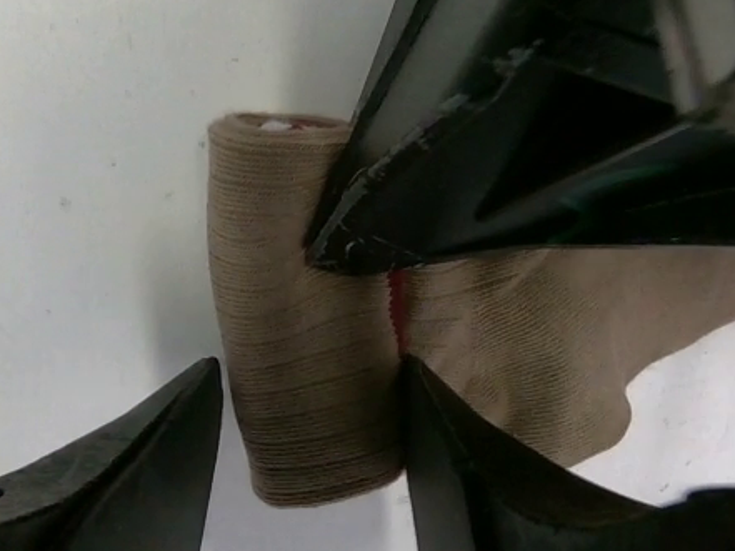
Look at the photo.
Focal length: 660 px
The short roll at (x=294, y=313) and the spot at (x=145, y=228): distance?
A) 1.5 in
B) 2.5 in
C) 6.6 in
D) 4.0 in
A
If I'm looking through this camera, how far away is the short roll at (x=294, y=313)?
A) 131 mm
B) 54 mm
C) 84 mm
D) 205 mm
A
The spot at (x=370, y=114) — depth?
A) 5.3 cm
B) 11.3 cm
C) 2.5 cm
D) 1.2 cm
B
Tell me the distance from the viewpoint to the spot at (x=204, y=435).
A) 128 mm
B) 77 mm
A
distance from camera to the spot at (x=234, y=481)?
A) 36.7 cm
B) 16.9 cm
B
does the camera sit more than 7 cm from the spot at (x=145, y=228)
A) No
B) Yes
B
